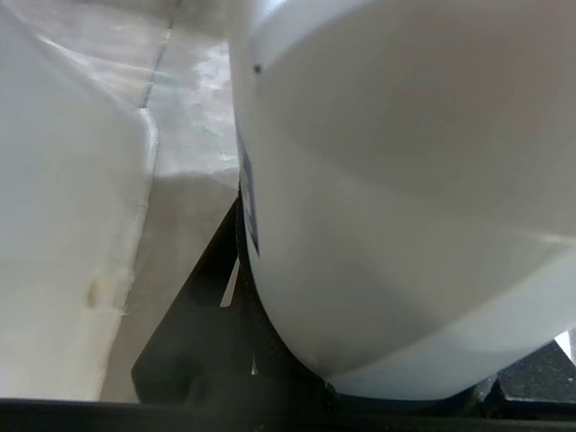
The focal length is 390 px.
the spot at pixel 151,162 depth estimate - 291 mm
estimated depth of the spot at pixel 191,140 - 302 mm
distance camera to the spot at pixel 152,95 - 310 mm
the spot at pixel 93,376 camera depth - 232 mm
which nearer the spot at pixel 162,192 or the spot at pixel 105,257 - the spot at pixel 105,257
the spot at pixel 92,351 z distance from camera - 229 mm
